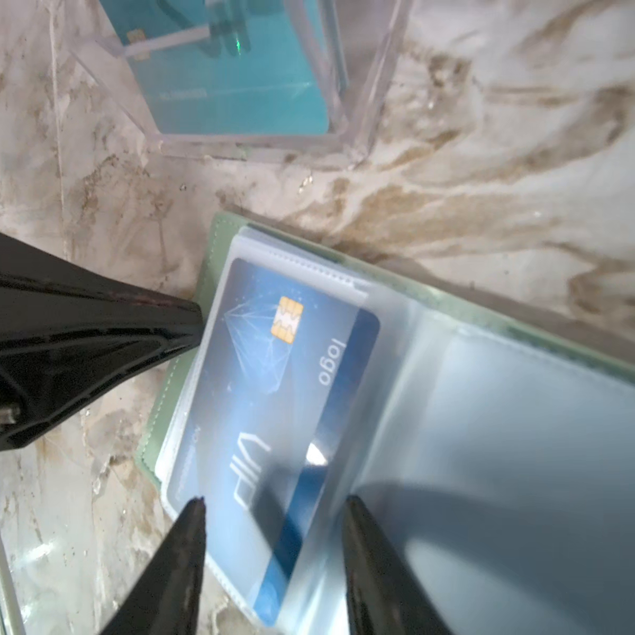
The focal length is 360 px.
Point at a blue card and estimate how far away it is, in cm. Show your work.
Position in the image: (290, 345)
Endpoints: (213, 559), (308, 286)
Span in pixels = sqrt((308 - 213)^2 + (559 - 286)^2) = 289 px
Physical span: about 8.5 cm
Depth = focal length * physical span / span in pixels = 360 * 8.5 / 289 = 10.6 cm
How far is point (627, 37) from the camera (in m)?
0.070
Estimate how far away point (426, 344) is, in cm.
8.6
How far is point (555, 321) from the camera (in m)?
0.074
